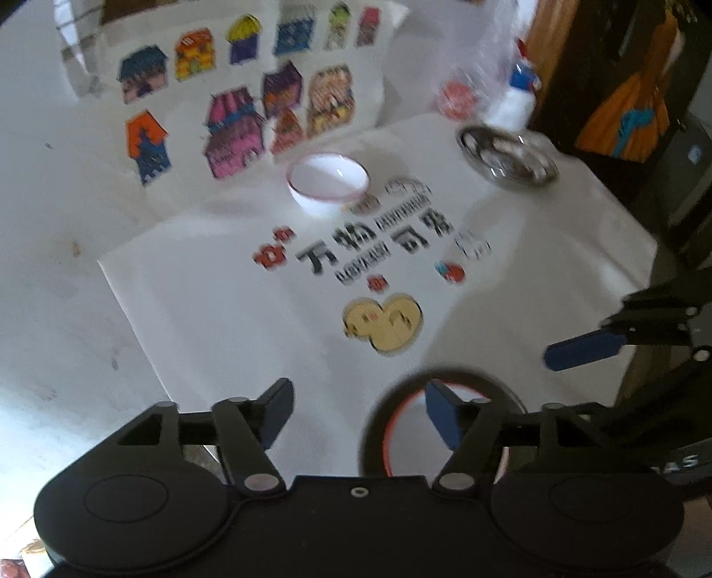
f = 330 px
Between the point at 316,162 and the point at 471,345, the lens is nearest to the point at 471,345.
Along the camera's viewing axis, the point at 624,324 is 15 centimetres out.
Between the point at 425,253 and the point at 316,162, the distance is 17 centimetres.
